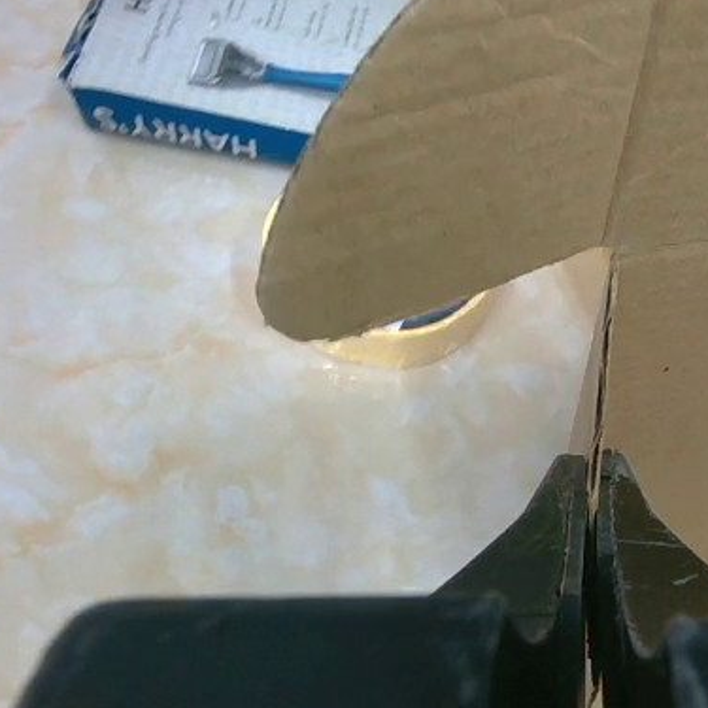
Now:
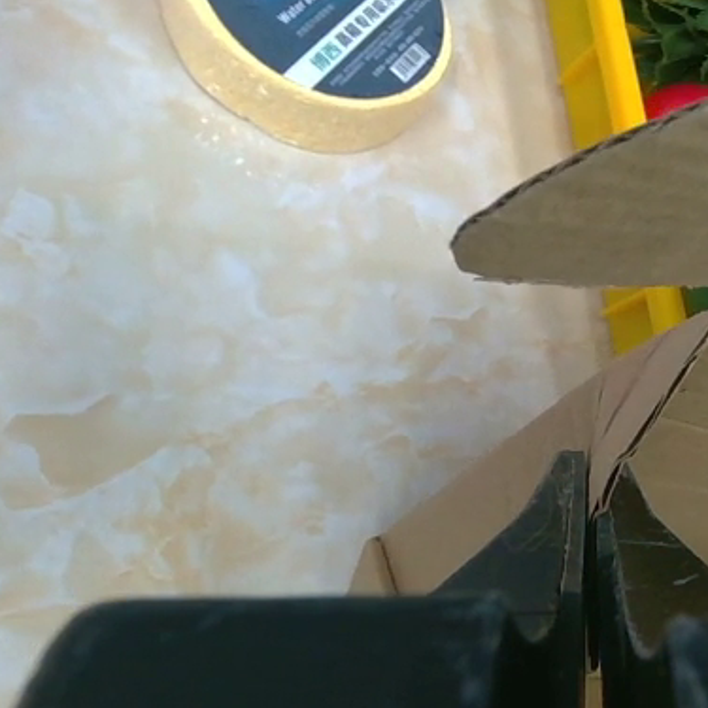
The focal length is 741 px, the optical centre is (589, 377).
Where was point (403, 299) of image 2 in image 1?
[524, 463]
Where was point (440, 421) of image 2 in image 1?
hidden
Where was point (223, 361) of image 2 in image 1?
[398, 568]
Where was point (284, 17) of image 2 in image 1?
hidden
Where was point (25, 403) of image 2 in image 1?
hidden
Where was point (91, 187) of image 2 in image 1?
[266, 464]
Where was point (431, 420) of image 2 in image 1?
hidden
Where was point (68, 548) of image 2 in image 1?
out of view
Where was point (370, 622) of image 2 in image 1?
on the gripper
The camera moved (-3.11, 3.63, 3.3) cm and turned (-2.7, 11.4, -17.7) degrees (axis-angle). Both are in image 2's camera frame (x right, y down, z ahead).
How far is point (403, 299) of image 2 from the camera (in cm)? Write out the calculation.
In image 1: (524, 463)
Lens distortion: small
With the camera's turn undone = (524, 463) rotated by (2.7, -11.4, 17.7) degrees = (355, 383)
Shift in y = 383 - 299 = 84 px
Pixels from centre = 383 - 377 = 6 px
Depth = (focal length * move down - pixels from centre * move ahead) / shift = (741 * 3.63 - 6 * 3.3) / 84 = (2689.83 - 19.8) / 84 = 2670.03 / 84 = 31.8 cm
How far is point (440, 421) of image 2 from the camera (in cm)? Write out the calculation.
In image 1: hidden, so can't triangulate
Estimated depth ~ 31.1 cm
